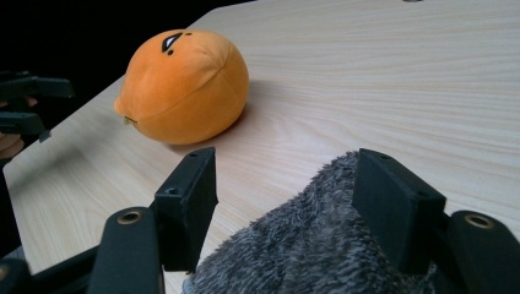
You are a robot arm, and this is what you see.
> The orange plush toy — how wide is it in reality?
Close to 0.115 m.
